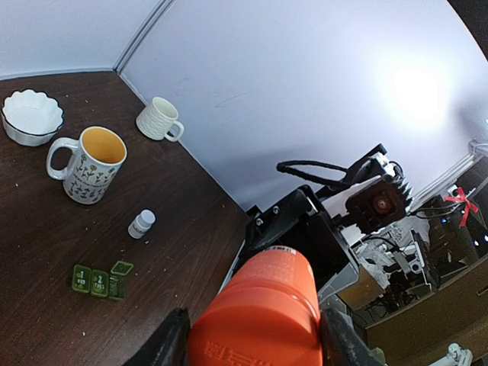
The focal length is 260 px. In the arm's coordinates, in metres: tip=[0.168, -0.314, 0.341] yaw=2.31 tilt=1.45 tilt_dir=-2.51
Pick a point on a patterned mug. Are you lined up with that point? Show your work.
Patterned mug: pixel (87, 158)
Going straight down, the gripper lands at: (253, 323)
Gap right in the picture ≈ -0.153 m
Gap up in the picture ≈ 0.257 m
Picture right, in the arm's axes = (cos(yaw), sin(yaw)) = (cos(2.31), sin(2.31)) = (-0.674, 0.739)
Picture up, in the arm's axes = (-sin(yaw), cos(yaw)) = (-0.739, -0.674)
Move = gap right × picture right + gap up × picture up = -0.153 × (-0.674, 0.739) + 0.257 × (-0.739, -0.674) = (-0.087, -0.286) m
Goal = tip + move = (0.168, -0.314) + (-0.087, -0.286) = (0.081, -0.600) m
Length of the move = √((-0.087)² + (-0.286)²) = 0.299 m
Lined up (within 0.02 m)? 0.299 ≥ 0.02, so no
